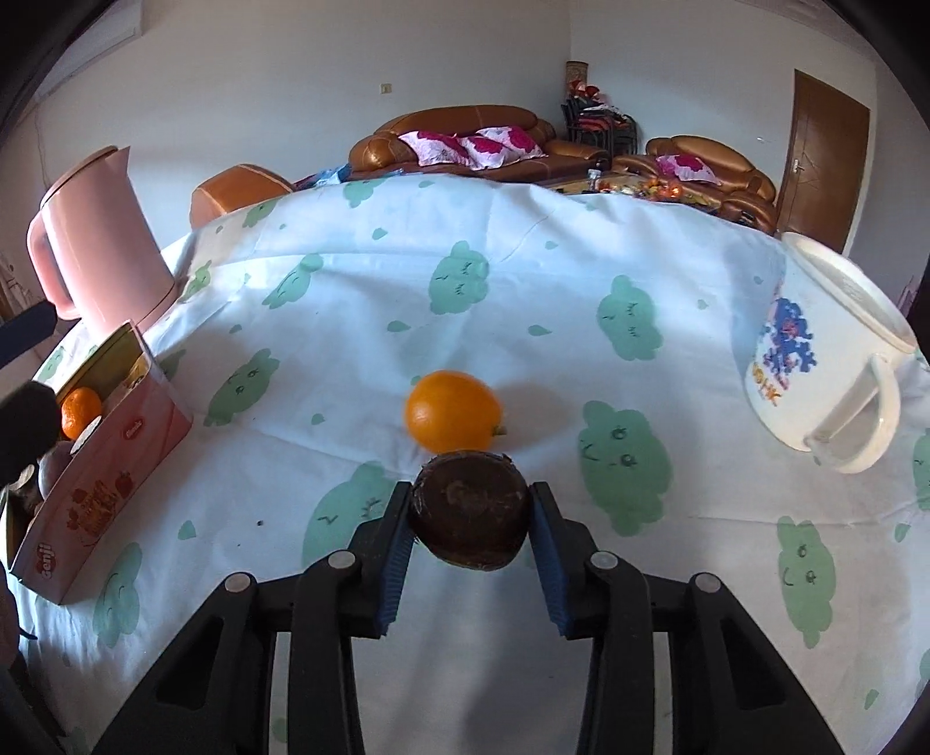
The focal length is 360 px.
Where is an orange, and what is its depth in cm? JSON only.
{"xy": [452, 411], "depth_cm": 13.6}
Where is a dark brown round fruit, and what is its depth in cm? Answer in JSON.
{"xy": [471, 511], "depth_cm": 10.2}
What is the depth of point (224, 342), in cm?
23.1
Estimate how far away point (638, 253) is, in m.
0.213
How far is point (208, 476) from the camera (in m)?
0.148
